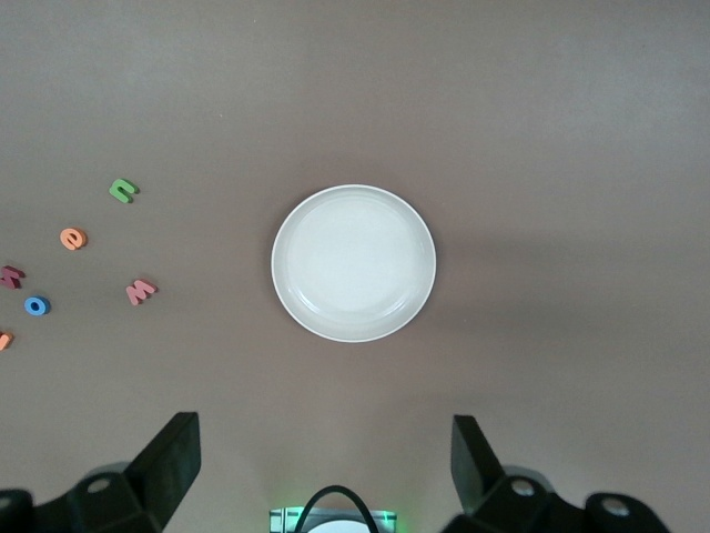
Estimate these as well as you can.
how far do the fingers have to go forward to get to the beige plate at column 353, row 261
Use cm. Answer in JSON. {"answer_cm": 37.8}
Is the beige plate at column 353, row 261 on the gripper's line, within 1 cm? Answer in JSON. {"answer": false}
